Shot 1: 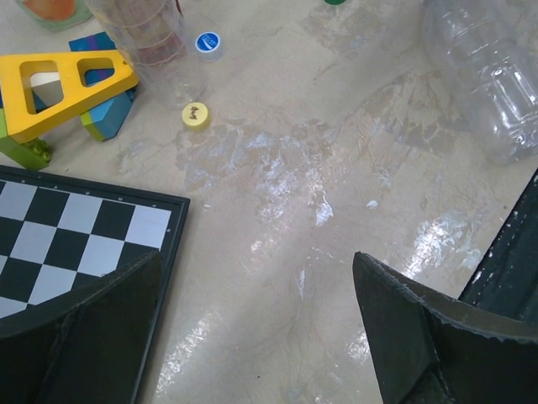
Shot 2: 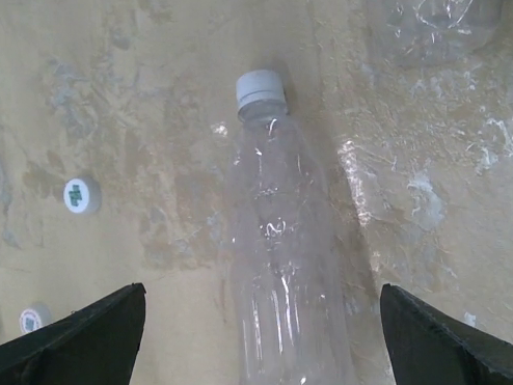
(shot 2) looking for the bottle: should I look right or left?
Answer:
right
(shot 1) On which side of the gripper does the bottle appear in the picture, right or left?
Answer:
left
